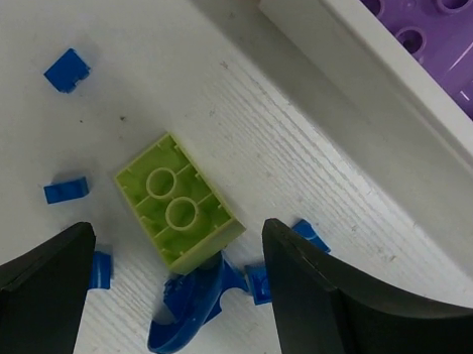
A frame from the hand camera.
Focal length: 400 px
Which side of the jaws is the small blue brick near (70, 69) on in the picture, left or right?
Left
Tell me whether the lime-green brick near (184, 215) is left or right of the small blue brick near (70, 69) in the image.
Right
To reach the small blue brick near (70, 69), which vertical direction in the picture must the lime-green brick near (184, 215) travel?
Up
